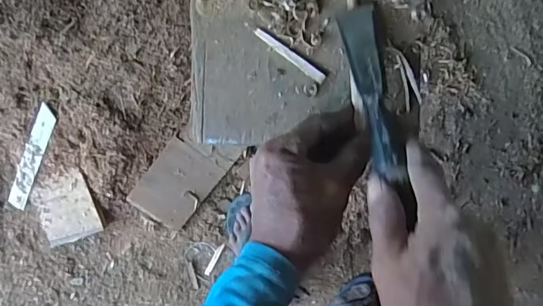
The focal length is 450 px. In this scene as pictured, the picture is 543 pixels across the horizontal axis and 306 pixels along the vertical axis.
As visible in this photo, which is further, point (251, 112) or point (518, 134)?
point (518, 134)

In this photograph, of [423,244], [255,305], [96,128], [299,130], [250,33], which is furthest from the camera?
[96,128]

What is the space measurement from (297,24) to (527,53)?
84.4 cm

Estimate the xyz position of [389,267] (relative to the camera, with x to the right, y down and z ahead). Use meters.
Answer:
(0.075, 0.073, 0.289)

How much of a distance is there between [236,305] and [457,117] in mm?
878

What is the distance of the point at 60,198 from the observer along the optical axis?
1054 millimetres

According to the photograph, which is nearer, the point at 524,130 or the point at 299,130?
the point at 299,130

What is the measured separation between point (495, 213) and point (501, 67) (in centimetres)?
33.3

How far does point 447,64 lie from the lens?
3.345 feet

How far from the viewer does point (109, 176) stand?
101.0cm

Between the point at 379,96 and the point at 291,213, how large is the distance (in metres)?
0.116

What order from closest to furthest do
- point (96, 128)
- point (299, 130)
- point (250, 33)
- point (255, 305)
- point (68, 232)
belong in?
point (255, 305)
point (299, 130)
point (250, 33)
point (96, 128)
point (68, 232)

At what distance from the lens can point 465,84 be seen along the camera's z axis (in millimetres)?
1027

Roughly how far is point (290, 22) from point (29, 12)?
2.119 feet

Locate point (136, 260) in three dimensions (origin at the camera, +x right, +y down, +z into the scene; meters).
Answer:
(-0.328, 0.259, 1.094)

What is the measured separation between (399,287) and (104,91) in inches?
32.18

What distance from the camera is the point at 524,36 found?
3.374 ft

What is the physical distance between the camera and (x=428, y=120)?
1047 millimetres

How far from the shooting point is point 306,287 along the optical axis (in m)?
1.085

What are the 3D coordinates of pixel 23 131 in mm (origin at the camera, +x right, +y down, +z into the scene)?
(-560, -49, 1021)

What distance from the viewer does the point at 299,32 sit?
39.9 cm

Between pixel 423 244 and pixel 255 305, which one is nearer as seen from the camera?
pixel 423 244

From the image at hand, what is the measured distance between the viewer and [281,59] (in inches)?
15.96
